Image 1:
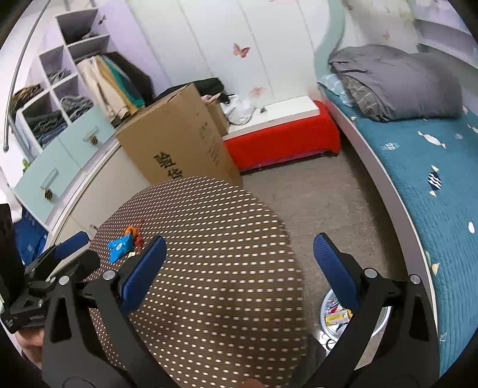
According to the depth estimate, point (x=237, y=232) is 259 mm from the camera.
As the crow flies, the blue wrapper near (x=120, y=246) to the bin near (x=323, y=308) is 599 mm.
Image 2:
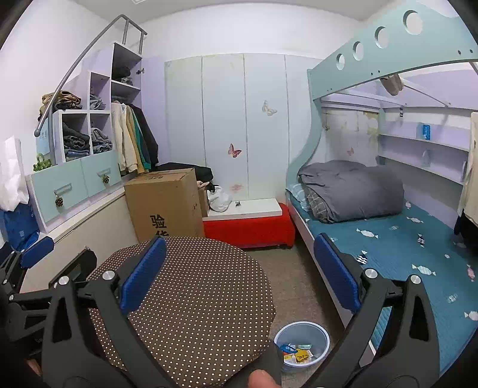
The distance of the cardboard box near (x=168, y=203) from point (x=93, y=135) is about 688 mm.
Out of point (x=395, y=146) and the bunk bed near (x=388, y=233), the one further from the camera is point (x=395, y=146).
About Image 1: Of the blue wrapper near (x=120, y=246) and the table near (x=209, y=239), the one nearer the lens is the table.
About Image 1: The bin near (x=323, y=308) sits 447 mm from the camera.
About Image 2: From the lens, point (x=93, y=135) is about 870 mm away.
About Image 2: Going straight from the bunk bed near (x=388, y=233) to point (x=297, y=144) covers 1152 mm.
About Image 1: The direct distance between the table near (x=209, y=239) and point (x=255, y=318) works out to 138 mm.
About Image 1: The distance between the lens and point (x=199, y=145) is 883 mm.
